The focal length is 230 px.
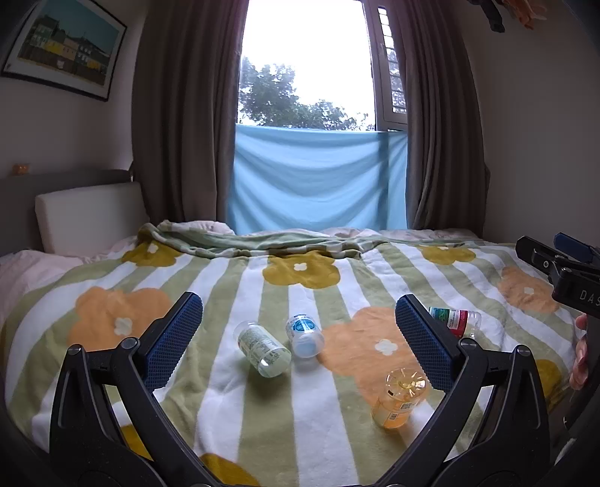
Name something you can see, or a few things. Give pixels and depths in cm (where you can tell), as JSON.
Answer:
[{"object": "fleecy blanket", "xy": [300, 393], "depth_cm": 33.4}, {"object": "clear ribbed plastic cup", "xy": [400, 397]}]

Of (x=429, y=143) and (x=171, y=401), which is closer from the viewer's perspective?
(x=171, y=401)

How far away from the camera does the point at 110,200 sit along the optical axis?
2.726 ft

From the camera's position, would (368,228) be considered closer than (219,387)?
No

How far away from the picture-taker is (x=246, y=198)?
4.300 feet

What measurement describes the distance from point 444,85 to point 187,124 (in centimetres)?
158.3

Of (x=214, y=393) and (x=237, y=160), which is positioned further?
(x=237, y=160)

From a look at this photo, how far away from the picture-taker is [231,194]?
130.5cm

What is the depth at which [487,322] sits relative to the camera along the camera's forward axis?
0.436 m

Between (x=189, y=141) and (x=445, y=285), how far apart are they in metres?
1.316

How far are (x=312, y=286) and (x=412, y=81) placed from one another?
1364 millimetres

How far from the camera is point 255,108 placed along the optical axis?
1.298 m

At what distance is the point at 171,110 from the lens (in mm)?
1017

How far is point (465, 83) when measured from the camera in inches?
40.05

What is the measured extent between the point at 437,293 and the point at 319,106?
50.15 inches

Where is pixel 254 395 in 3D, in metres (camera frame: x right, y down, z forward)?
(-0.076, 0.270, 0.321)

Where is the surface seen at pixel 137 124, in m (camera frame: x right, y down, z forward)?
(-0.951, -0.659, 0.999)

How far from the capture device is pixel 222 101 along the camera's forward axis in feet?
3.591
